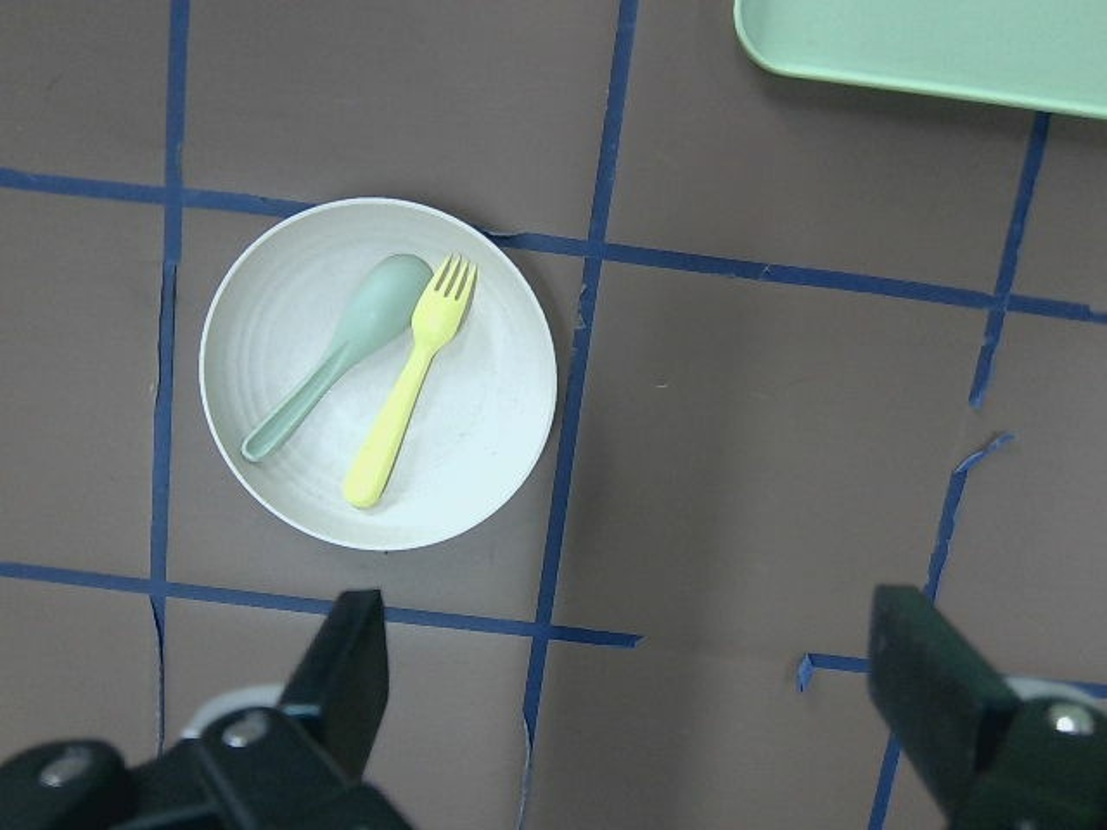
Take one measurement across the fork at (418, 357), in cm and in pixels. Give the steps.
Actual span ≈ 15.5 cm
Endpoints: (351, 503), (464, 260)
Apparent span = √((464 - 351)² + (503 - 260)²) = 268 px
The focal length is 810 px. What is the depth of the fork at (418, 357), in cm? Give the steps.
Distance = focal length · actual span / apparent span = 810 · 15.5 / 268 = 46.8 cm
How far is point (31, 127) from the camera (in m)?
0.441
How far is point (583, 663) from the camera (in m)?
0.508
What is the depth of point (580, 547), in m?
0.494
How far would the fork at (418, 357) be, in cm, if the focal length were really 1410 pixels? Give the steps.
Distance = focal length · actual span / apparent span = 1410 · 15.5 / 268 = 81.5 cm
